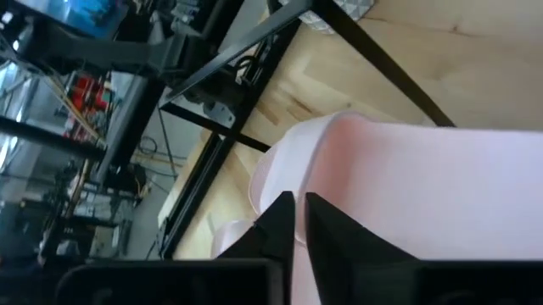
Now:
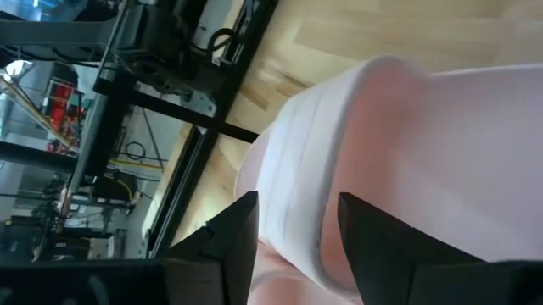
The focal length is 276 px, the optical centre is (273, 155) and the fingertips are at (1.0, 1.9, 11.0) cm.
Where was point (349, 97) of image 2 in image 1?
[324, 135]
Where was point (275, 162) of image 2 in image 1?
[277, 171]
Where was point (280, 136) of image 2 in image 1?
[283, 153]
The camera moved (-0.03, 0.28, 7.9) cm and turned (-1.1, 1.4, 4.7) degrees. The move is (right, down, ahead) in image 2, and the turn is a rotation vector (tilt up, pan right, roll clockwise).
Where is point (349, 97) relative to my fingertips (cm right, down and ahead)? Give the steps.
In image 1: (324, 135)
Lens distortion: small
Without the rotation = (324, 135) rotated by (1.1, -1.4, -4.7) degrees = (315, 126)
Disparity in x = 315 − 349 = -34 px
Pixels from centre = 315 − 273 = 42 px
Depth = (focal length × move right − pixels from centre × move ahead) / disparity = (276 × (-0.03) − 42 × 7.9) / (-34) = (-8.28 − 331.8) / (-34) = -340.08 / (-34) = 10.0 cm
Right of the camera = (x − centre x) × depth / focal length = (349 − 273) × 10.0 / 276 = 2.8 cm
Down from the camera = (y − centre y) × depth / focal length = (97 − 155) × 10.0 / 276 = -2.1 cm
From the fingertips = (right, down, depth) − fingertips = (2.8, -2.1, 10.0) − (1.0, 1.9, 11.0) = (1.8, -4.0, -1.0) cm
Between the fingers? no
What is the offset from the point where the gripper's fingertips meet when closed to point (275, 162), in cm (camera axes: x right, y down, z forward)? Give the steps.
In image 1: (277, 171)
Lens distortion: small
Without the rotation = (277, 171) rotated by (1.1, -1.4, -4.7) degrees = (271, 166)
Disparity in x = 271 − 275 = -4 px, too small to triangulate
Estimated depth ≈ 13.6 cm
Right of the camera = (x − centre x) × depth / focal length = (275 − 273) × 13.6 / 276 = 0.1 cm
Down from the camera = (y − centre y) × depth / focal length = (162 − 155) × 13.6 / 276 = 0.3 cm
From the fingertips = (right, down, depth) − fingertips = (0.1, 0.3, 13.6) − (1.0, 1.9, 11.0) = (-0.9, -1.6, 2.6) cm
Between the fingers? no
